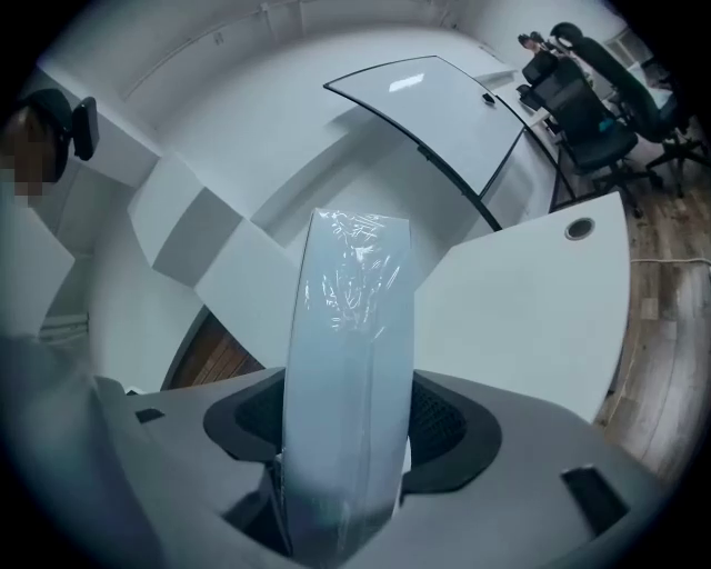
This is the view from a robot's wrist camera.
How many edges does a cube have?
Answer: Twelve edges.
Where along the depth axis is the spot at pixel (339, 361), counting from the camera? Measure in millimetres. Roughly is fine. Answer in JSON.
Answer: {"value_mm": 80}
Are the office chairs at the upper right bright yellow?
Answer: No, they are black.
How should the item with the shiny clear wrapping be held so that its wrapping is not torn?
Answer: Gently, with light, even pressure.
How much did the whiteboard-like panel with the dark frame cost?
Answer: The photo does not show its price, so I cannot tell.
